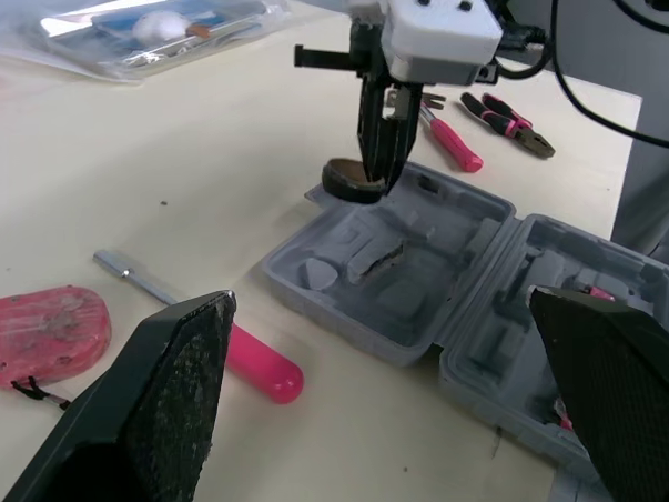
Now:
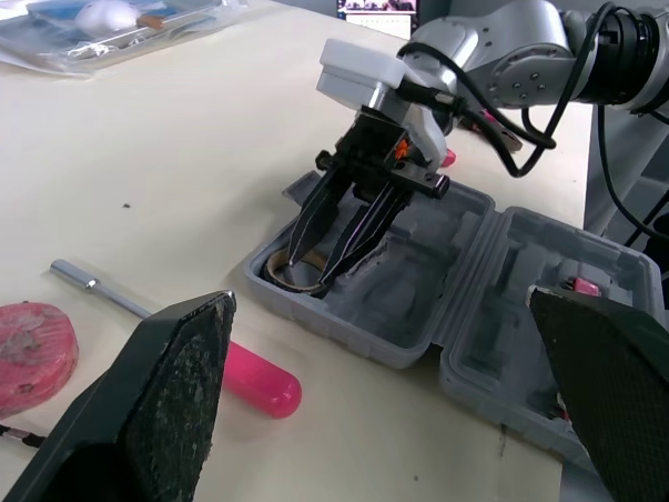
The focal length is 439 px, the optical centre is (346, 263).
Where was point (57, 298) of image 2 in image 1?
[96, 283]
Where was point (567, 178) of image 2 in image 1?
[600, 186]
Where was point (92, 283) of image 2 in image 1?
[126, 273]
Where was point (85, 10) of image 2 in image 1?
[141, 21]
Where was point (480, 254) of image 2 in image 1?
[495, 260]
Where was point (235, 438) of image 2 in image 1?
[241, 418]
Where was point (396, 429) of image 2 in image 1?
[392, 422]
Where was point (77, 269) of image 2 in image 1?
[115, 259]
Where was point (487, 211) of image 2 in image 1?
[507, 218]
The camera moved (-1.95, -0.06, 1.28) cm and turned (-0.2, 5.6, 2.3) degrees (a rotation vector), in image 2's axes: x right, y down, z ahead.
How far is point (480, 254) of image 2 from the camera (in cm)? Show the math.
Same point in image 1: (495, 260)
Lens distortion: small
Corrected for the turn = (495, 260) rotated by (0.2, -5.6, -2.3) degrees = (448, 254)
Shift in x = 448 - 480 = -32 px
Pixels from centre = 448 - 346 = 102 px
Depth = (focal length * move right - pixels from centre * move ahead) / shift = (439 * (-1.95) - 102 * 1.28) / (-32) = (-856.05 - 130.56) / (-32) = -986.61 / (-32) = 30.8 cm
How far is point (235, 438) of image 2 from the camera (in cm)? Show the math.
Same point in image 1: (241, 418)
Lens distortion: small
Corrected for the turn = (241, 418) rotated by (0.2, -5.6, -2.3) degrees = (201, 426)
Shift in x = 201 - 235 = -34 px
Pixels from centre = 201 - 346 = -145 px
Depth = (focal length * move right - pixels from centre * move ahead) / shift = (439 * (-1.95) - (-145) * 1.28) / (-34) = (-856.05 - (-185.6)) / (-34) = -670.45 / (-34) = 19.7 cm
